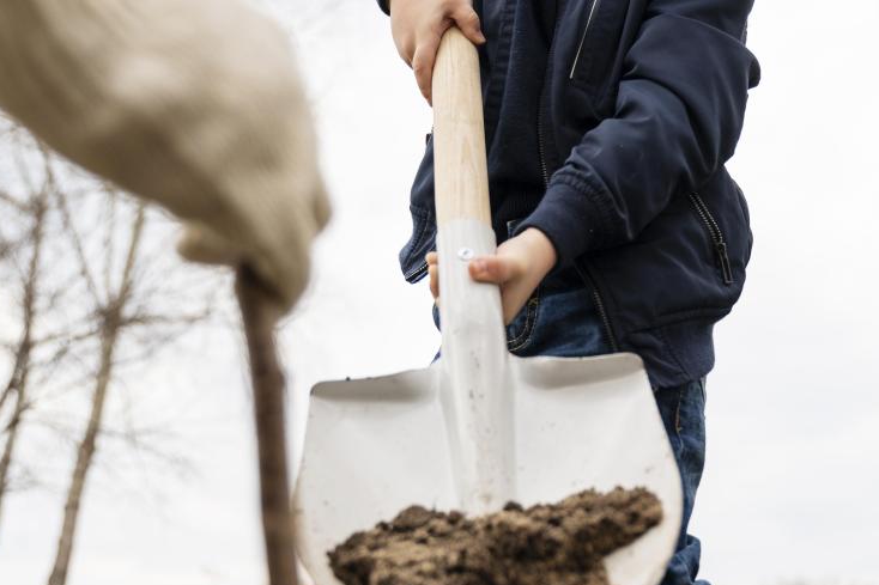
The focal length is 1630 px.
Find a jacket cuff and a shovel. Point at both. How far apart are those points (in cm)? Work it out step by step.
Jacket cuff: pixel (567, 221), depth ~ 118.9 cm
Shovel: pixel (482, 402), depth ~ 118.8 cm
Difference in the image plane ~ 14.6 cm
Depth difference = 118.9 - 118.8 = 0.1 cm
Straight-line distance = sqrt(difference in the image plane**2 + depth difference**2) = sqrt(14.6**2 + 0.1**2) = 14.6 cm
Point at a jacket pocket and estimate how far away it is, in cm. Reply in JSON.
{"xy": [714, 238], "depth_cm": 128.5}
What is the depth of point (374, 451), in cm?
118.7
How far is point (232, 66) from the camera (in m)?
0.806
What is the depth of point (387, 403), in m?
1.218
